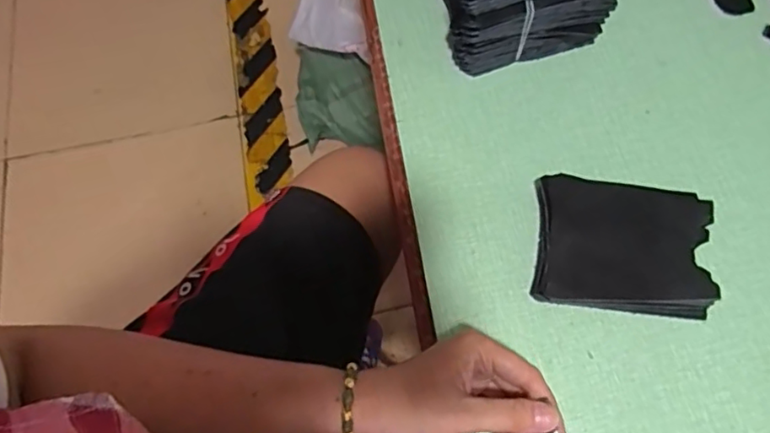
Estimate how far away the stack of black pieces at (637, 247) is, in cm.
44.5
